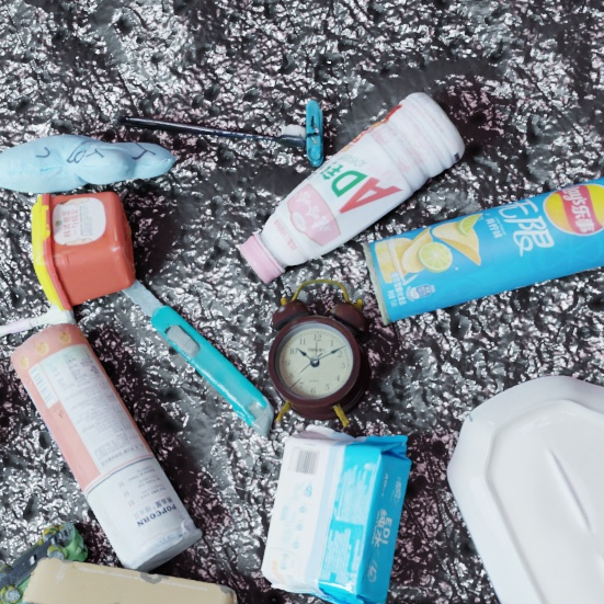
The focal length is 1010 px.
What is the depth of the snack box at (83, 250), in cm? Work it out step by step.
Edge pixels: (72, 194), (71, 308)
Physical size across the view ≈ 10.0 cm
Size in the image = √((72 - 71)² + (308 - 194)²) = 114 px
Distance = focal length · physical size / size in the image = 1010 · 10.0 / 114 = 88.6 cm
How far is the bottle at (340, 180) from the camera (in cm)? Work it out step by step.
Edge pixels: (254, 269), (447, 115)
Physical size across the view ≈ 20.6 cm
Size in the image = √((447 - 254)² + (269 - 115)²) = 247 px
Distance = focal length · physical size / size in the image = 1010 · 20.6 / 247 = 84.2 cm
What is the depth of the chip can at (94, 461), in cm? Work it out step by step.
Edge pixels: (34, 334), (168, 560)
Physical size across the view ≈ 22.2 cm
Size in the image = √((168 - 34)² + (560 - 334)²) = 263 px
Distance = focal length · physical size / size in the image = 1010 · 22.2 / 263 = 85.3 cm
